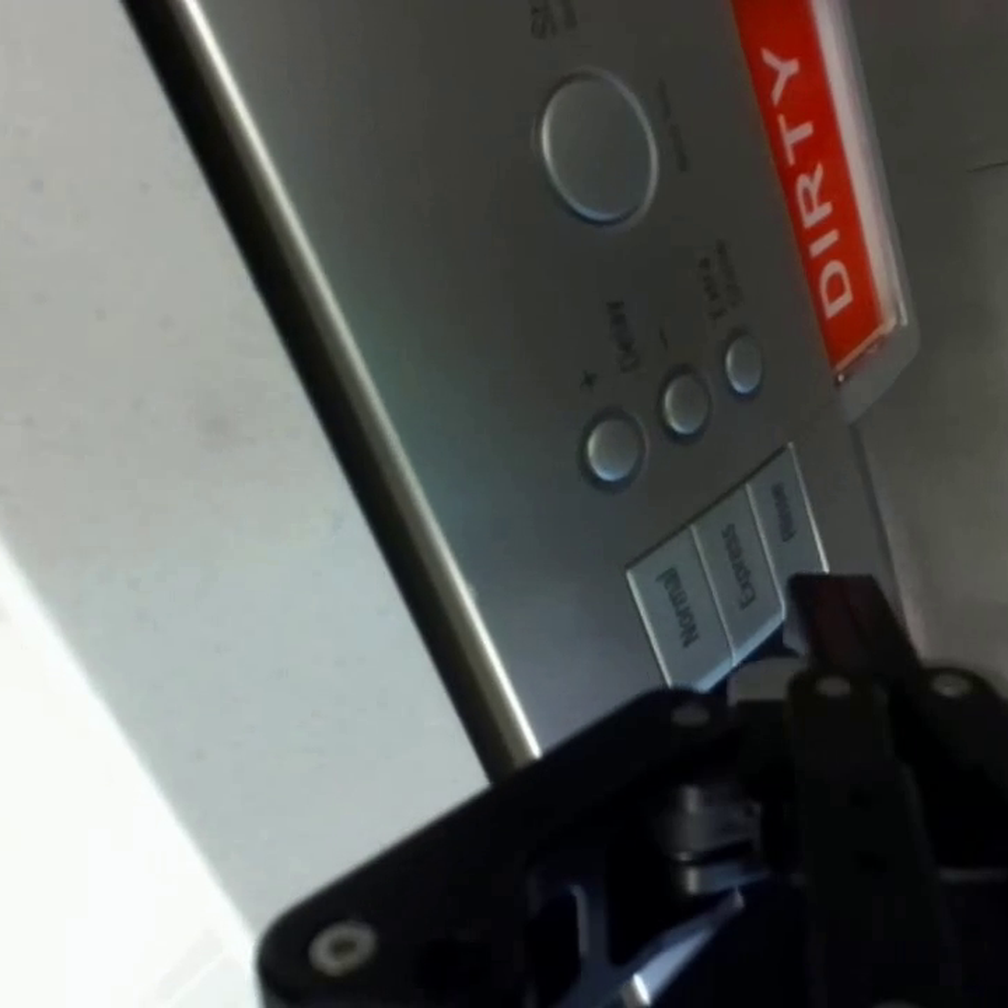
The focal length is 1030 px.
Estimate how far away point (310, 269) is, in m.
0.13
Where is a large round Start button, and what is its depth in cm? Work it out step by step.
Pixel: (595, 137)
Edges: (573, 77), (621, 219)
Apparent size = sqrt((621 - 573)**2 + (219 - 77)**2) = 150 px
Real size ~ 2.1 cm
Distance = focal length * real size / apparent size = 1030 * 2.1 / 150 = 14.4 cm
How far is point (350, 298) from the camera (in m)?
0.13
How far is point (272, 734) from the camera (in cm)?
12.2
